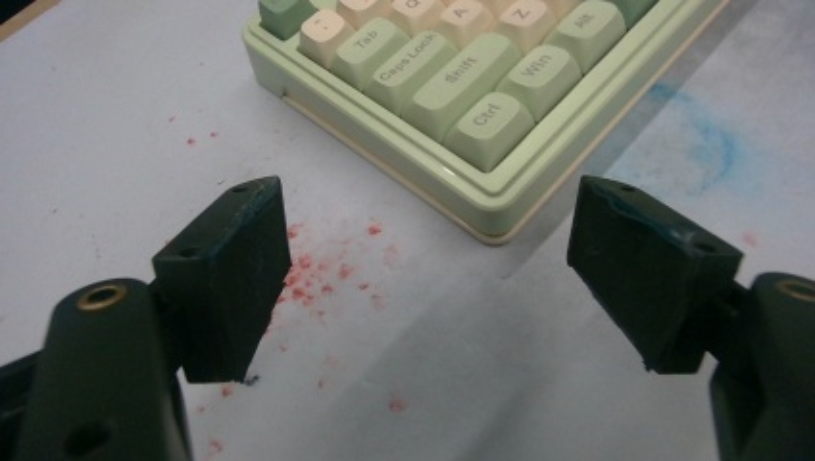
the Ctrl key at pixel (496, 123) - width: 0.02 m
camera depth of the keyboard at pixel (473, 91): 0.13 m
